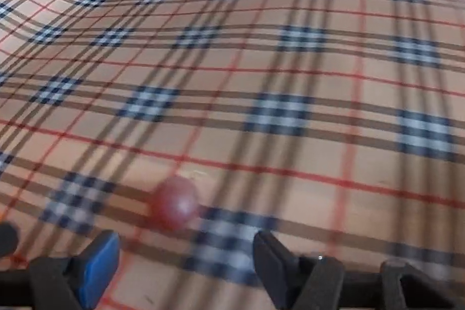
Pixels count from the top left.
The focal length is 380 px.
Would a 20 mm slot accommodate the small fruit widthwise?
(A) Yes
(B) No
B
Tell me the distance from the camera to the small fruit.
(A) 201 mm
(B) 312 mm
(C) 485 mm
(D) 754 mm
A
